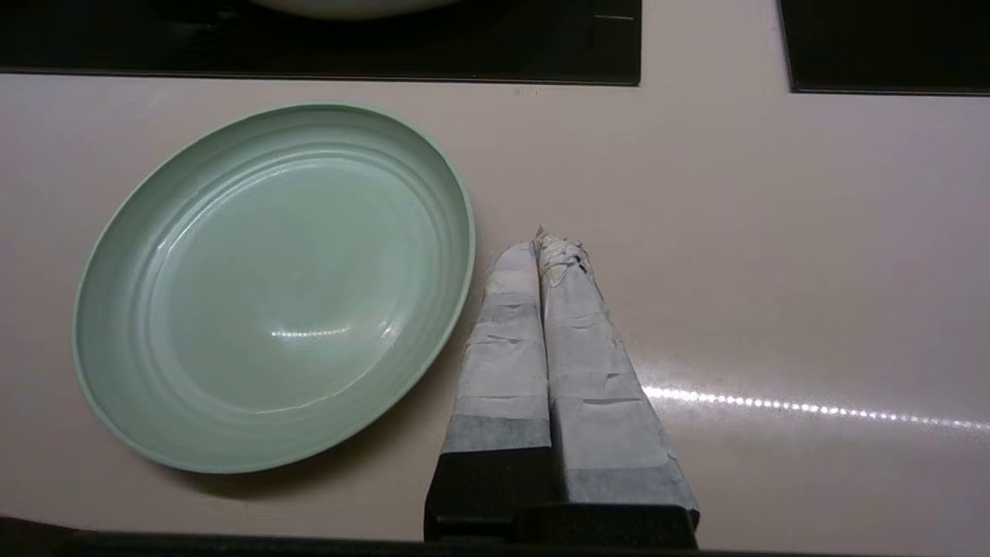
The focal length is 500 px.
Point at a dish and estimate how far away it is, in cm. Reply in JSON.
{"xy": [271, 287], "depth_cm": 25.9}
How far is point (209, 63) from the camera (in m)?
0.333
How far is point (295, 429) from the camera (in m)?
0.225
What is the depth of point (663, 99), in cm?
28.7
